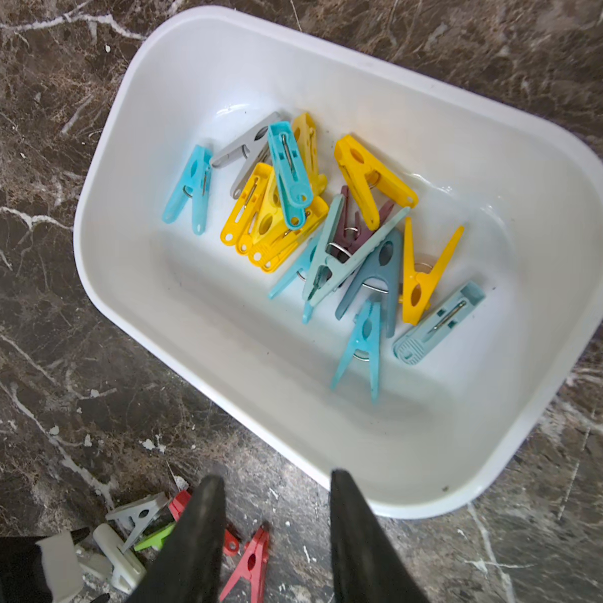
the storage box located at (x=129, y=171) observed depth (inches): 8.4
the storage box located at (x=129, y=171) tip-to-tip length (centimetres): 24.5
